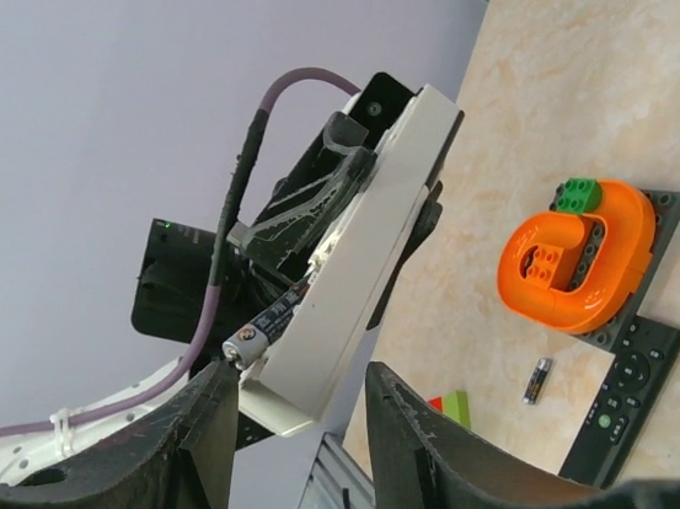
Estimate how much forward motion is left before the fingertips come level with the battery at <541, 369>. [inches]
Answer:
About 6.7 in along the axis.
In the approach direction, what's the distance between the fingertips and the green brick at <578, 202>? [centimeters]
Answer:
26.6 cm.
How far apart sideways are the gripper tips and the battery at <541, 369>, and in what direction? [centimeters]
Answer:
It's 20.4 cm to the right.
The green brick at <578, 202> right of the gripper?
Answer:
Yes
